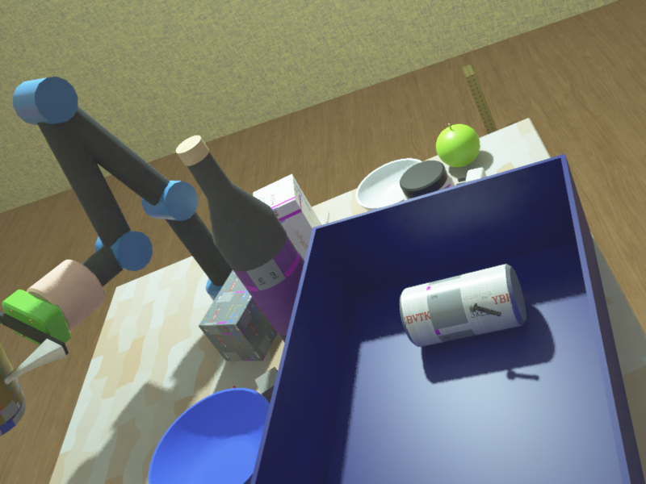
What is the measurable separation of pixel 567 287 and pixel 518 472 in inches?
8.92

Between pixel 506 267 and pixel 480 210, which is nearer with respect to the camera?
pixel 506 267

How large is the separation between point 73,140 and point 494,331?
0.53 meters

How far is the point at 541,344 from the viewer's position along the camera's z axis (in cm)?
74.1

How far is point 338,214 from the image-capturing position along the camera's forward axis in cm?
110.8

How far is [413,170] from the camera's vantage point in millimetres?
889

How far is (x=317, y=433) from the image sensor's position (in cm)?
74.2

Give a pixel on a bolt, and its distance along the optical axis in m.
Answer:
[476, 307], 0.738 m

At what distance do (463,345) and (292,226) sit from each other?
0.30 m

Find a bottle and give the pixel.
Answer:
(248, 237)

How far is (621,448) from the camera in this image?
0.49 metres

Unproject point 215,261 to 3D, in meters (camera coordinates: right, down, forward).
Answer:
(-0.151, 0.028, 1.016)

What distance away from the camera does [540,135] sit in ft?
7.99

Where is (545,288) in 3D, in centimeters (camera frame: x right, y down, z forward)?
(24.4, 5.1, 79.7)

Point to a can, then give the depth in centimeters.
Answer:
(452, 302), 75.7 centimeters

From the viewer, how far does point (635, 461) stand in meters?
0.56

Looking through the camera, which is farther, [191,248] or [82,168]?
[191,248]

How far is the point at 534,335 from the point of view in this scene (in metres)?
0.75

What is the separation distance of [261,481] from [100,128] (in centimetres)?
47.7

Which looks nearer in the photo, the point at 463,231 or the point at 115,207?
the point at 463,231
